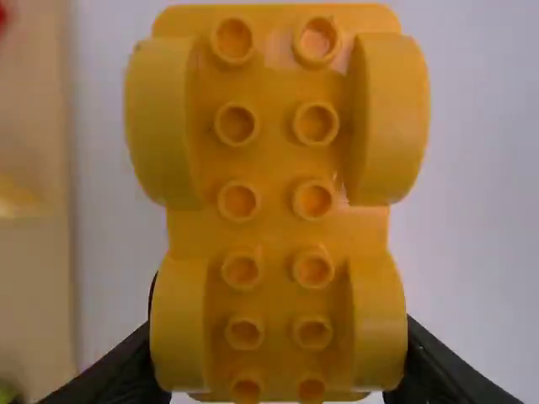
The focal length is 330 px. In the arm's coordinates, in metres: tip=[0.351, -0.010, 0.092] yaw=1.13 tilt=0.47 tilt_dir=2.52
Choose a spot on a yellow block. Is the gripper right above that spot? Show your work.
Yellow block: at (275, 163)
Spot straight below the gripper: (278, 324)
Offset right in the image: about -0.003 m
Offset up in the image: about 0.043 m
Image right, in the arm's axes = (cos(yaw), sin(yaw)) = (cos(1.13), sin(1.13)) = (0.427, 0.904)
Image up, in the arm's axes = (-sin(yaw), cos(yaw)) = (-0.904, 0.427)
Move = offset right * image right + offset up * image up = -0.003 * (0.427, 0.904) + 0.043 * (-0.904, 0.427) = (-0.040, 0.016) m
New position = tip + move = (0.351, -0.010) + (-0.040, 0.016) = (0.311, 0.006) m
Distance to move = sqrt((-0.040)^2 + 0.016^2) = 0.043 m
Lined up (within 0.02 m)? 0.043 >= 0.02, so no
